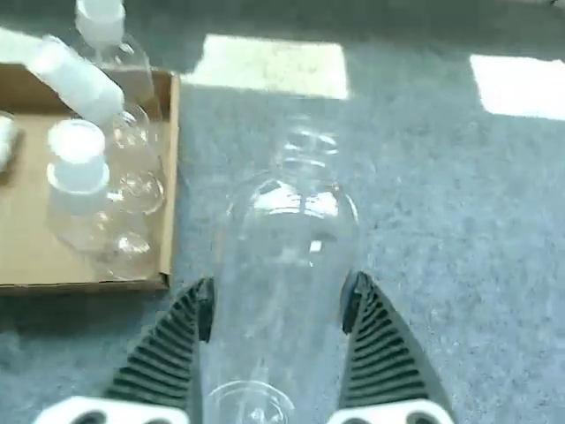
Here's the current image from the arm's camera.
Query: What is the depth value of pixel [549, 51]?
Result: 407mm.
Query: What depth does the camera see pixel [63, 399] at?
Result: 232mm.
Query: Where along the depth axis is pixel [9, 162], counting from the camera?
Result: 278mm.
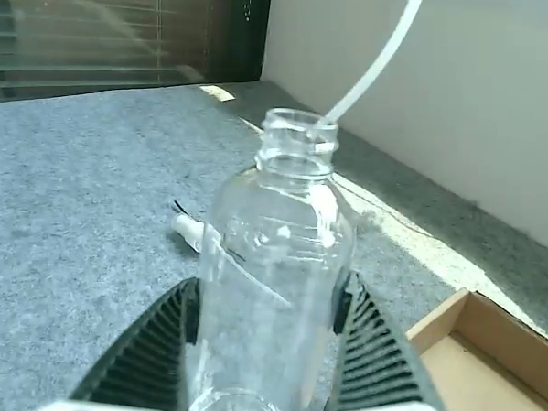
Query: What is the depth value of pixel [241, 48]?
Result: 720mm.
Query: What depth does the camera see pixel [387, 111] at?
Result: 561mm.
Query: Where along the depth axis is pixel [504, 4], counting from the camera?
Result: 415mm.
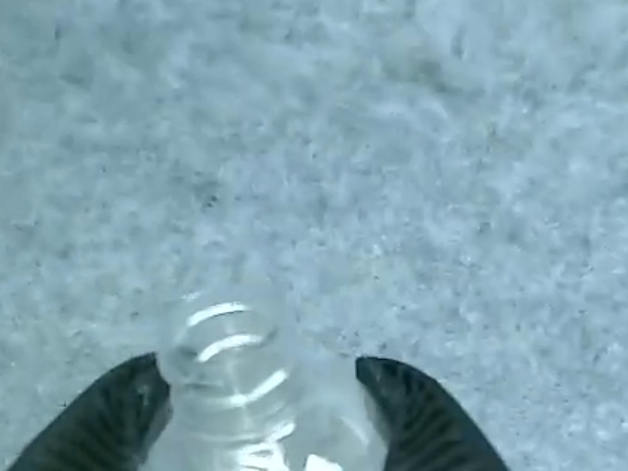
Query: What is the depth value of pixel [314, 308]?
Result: 182mm.
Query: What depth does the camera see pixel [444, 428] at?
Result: 102mm.
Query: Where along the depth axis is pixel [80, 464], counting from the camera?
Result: 92mm.
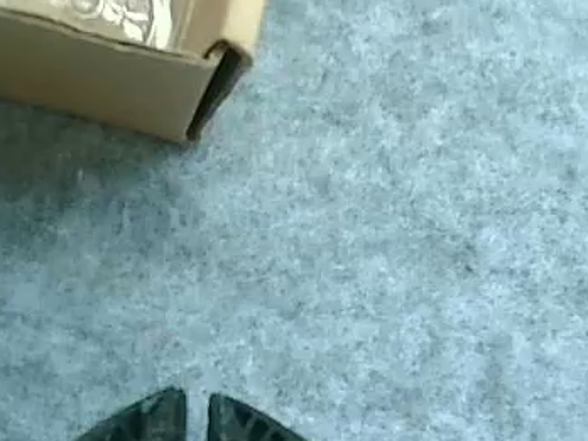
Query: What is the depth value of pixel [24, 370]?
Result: 136mm.
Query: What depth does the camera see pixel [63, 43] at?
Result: 120mm.
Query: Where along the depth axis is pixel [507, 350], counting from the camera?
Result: 165mm.
